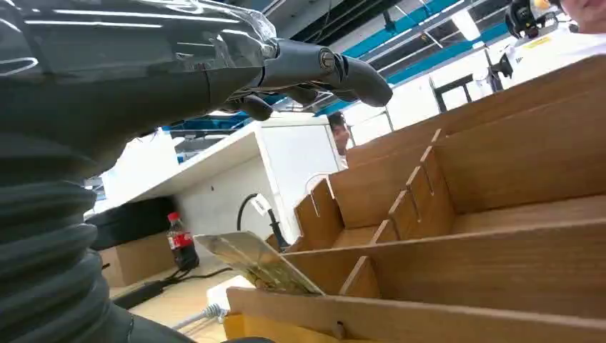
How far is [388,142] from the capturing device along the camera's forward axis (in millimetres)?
277

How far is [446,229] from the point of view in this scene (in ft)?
0.641

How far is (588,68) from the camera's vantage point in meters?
0.161

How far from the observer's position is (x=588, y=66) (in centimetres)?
16.1

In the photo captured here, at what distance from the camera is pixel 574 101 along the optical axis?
154 millimetres
